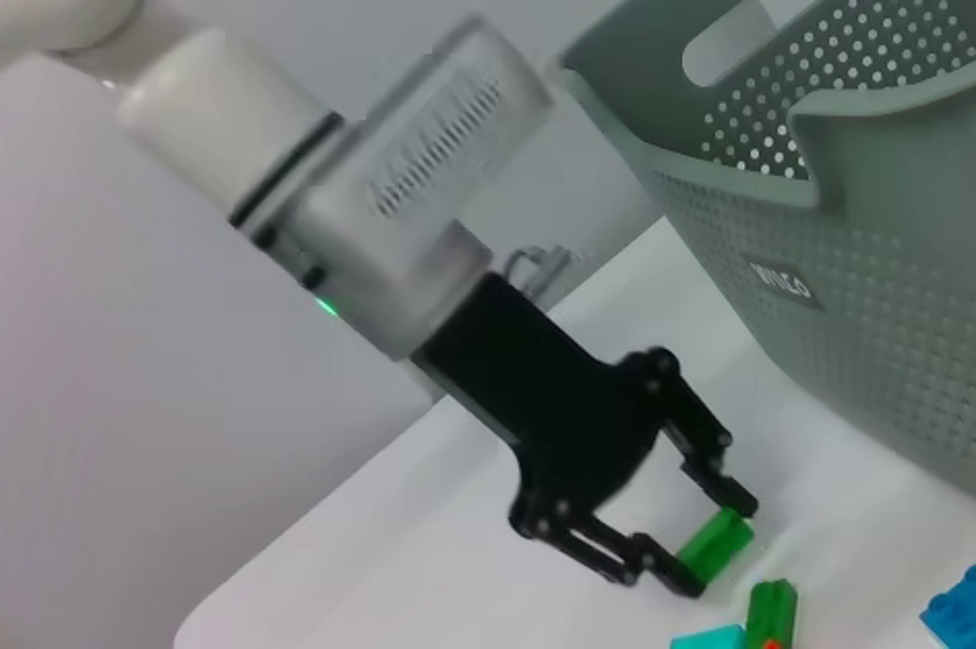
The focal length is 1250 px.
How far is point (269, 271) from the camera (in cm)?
81.9
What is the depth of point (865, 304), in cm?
41.1
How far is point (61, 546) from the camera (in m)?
0.802
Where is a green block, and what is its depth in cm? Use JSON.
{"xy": [714, 542], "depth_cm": 51.7}
